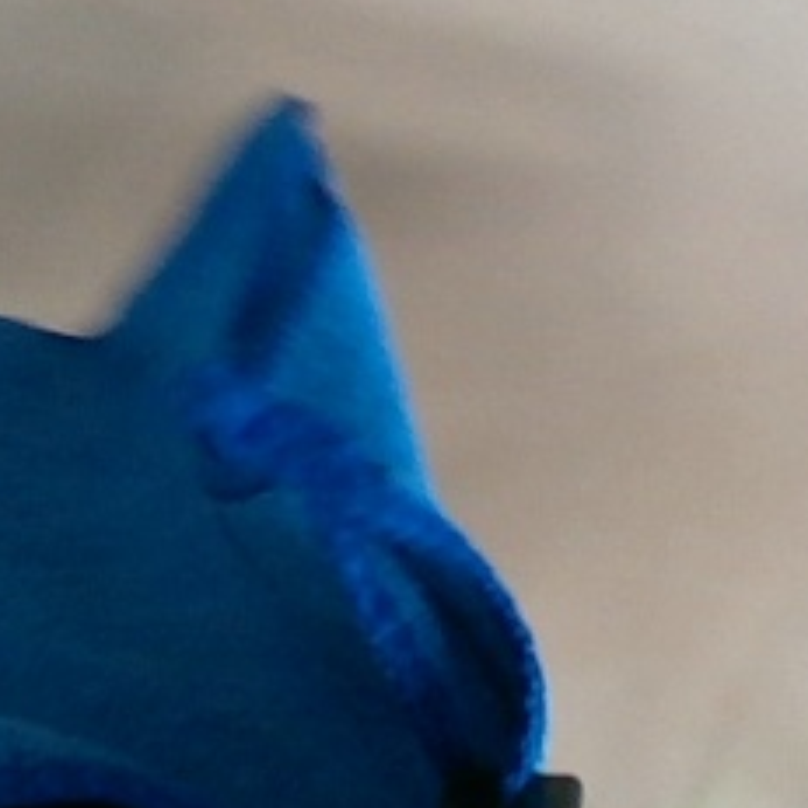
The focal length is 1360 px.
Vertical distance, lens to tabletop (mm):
430
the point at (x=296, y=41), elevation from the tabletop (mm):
0
